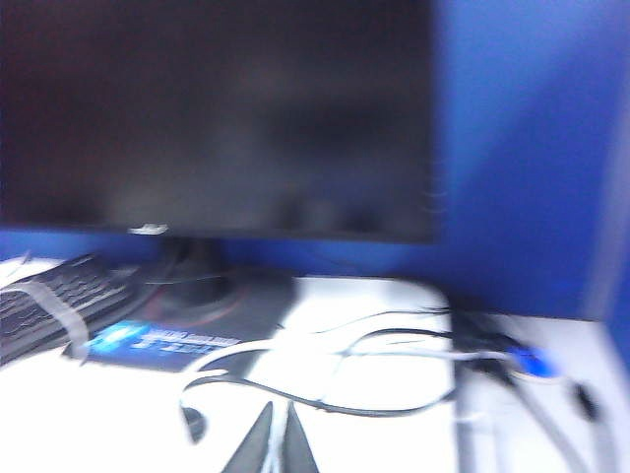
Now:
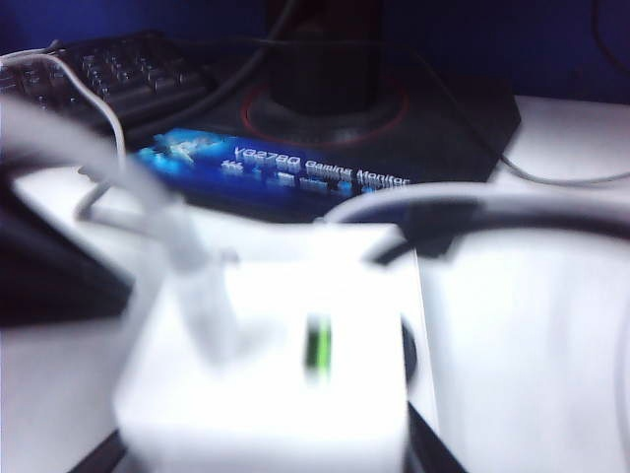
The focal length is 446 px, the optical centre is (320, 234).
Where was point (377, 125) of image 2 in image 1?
[226, 308]
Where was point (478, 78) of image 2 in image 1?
[287, 270]
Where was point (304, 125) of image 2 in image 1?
[187, 312]
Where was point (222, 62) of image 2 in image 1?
[143, 267]
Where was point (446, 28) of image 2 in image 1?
[266, 246]
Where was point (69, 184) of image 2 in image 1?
[53, 360]
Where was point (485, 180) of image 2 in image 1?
[273, 337]
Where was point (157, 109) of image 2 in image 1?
[104, 310]
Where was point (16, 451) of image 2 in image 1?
out of view
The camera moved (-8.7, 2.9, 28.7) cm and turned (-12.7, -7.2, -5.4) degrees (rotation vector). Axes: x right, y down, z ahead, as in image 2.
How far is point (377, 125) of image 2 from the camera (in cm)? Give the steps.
Same point in image 1: (226, 308)
Lens distortion: small
Corrected for the turn = (226, 308) rotated by (12.7, 7.2, 5.4) degrees = (282, 202)
Shift in x = 282 − 377 = -95 px
Pixels from centre = 282 − 320 = -38 px
Depth = (focal length × move right − pixels from centre × move ahead) ÷ shift = (446 × (-8.7) − (-38) × 28.7) ÷ (-95) = (-3880.2 − (-1090.6)) ÷ (-95) = -2789.6 ÷ (-95) = 29.4 cm
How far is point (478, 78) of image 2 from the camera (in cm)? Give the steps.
Same point in image 1: (287, 270)
Lens distortion: small
Corrected for the turn = (287, 270) rotated by (12.7, 7.2, 5.4) degrees = (345, 170)
Shift in x = 345 − 478 = -133 px
Pixels from centre = 345 − 320 = 25 px
Depth = (focal length × move right − pixels from centre × move ahead) ÷ shift = (446 × (-8.7) − 25 × 28.7) ÷ (-133) = (-3880.2 − 717.5) ÷ (-133) = -4597.7 ÷ (-133) = 34.6 cm
